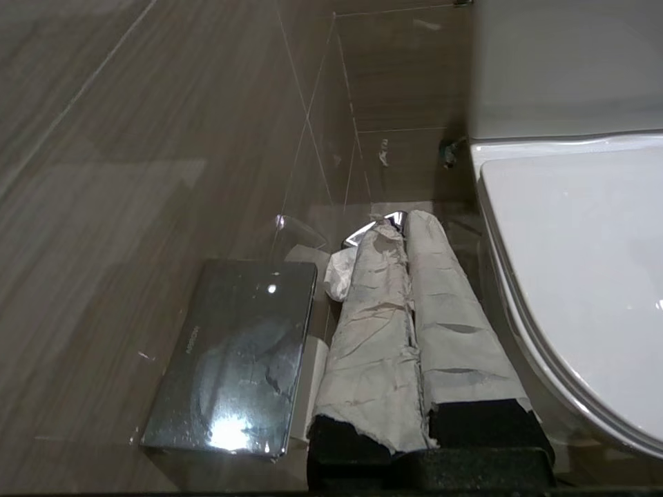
Compared with the surface at (29, 108), is the surface at (661, 451) farther from the camera? Reply YES or NO.

YES.

The surface at (577, 411) — depth?

21.2 in.

Range to the surface at (75, 41)?

10.8 in.

